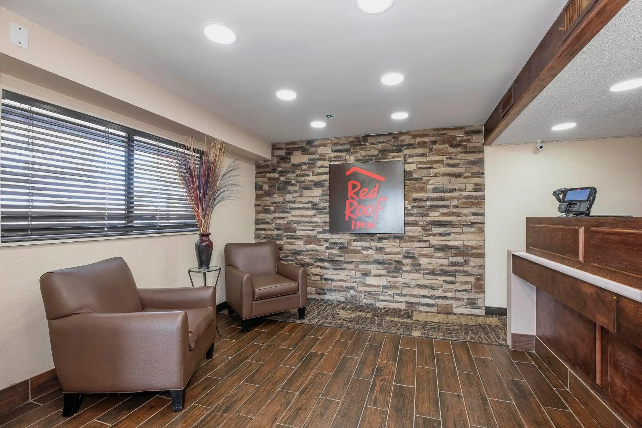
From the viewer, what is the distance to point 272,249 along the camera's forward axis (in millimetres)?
4066

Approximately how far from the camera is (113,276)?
224cm

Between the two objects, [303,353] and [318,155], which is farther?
[318,155]

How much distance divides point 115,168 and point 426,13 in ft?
8.89

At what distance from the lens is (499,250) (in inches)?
145

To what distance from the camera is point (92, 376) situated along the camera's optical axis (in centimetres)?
180

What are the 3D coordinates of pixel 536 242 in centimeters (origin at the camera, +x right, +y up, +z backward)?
(182, -24, -247)

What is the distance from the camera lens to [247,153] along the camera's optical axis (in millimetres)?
4121

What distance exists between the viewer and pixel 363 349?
2.80 meters

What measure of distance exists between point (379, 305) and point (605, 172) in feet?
10.2

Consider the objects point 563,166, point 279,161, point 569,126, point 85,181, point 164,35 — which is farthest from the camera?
point 279,161

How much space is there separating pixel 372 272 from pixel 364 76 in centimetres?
264

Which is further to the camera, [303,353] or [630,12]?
[303,353]

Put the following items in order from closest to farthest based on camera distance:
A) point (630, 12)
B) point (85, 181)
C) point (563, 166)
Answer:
1. point (630, 12)
2. point (85, 181)
3. point (563, 166)

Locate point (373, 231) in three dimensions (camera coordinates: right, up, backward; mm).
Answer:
(736, -242, -4113)

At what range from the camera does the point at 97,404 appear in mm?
1964

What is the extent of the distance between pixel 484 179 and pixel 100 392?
14.0 feet

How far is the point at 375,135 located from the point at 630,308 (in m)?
3.28

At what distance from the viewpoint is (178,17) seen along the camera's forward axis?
1688mm

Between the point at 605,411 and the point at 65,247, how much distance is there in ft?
12.5

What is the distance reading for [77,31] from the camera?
6.05ft

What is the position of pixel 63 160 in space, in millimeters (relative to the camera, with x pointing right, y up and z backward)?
(-1935, 400, -2191)
